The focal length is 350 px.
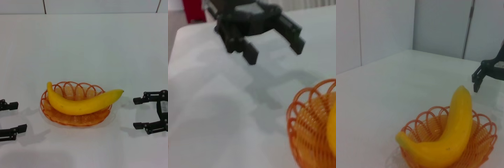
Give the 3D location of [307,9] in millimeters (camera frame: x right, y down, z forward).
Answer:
(127, -171, 807)

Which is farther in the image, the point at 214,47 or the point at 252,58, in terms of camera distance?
the point at 214,47

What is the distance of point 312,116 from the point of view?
361mm

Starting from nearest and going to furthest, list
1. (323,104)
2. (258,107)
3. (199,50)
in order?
(323,104) < (258,107) < (199,50)

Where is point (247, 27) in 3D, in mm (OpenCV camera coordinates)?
(-5, -67, 422)

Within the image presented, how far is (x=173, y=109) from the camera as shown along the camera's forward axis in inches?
18.99

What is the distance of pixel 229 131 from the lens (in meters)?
0.42

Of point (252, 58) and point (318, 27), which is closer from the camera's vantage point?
point (252, 58)

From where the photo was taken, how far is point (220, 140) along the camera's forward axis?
40.4 centimetres

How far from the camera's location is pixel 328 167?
317mm

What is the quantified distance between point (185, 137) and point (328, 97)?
0.17 metres

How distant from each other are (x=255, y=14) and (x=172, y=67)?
238mm

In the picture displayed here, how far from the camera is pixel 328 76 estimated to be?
502 millimetres

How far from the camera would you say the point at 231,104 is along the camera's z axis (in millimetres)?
471

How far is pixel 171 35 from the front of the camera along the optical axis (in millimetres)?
3037

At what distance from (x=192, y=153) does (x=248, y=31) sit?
0.497ft

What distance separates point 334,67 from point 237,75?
148 mm

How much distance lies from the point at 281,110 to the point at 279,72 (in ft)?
0.35

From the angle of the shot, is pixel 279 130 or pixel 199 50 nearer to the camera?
pixel 279 130

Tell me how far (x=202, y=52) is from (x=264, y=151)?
1.075ft

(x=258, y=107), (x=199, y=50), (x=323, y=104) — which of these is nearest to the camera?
(x=323, y=104)

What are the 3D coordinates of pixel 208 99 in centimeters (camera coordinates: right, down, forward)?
(-5.8, 2.1, 49.3)

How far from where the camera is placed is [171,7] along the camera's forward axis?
3591 millimetres
